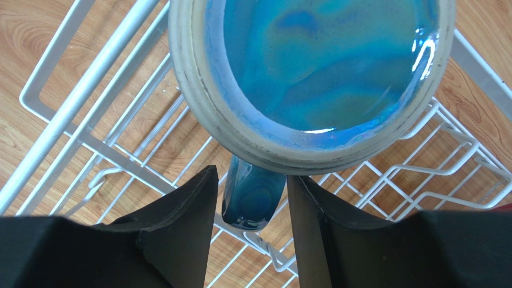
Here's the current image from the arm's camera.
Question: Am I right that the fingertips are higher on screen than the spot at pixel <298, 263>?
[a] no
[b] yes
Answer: b

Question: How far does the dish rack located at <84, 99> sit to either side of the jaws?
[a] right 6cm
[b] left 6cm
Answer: b

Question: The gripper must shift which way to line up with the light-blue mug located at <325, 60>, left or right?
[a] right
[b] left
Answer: a

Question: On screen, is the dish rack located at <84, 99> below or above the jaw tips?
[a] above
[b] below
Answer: a

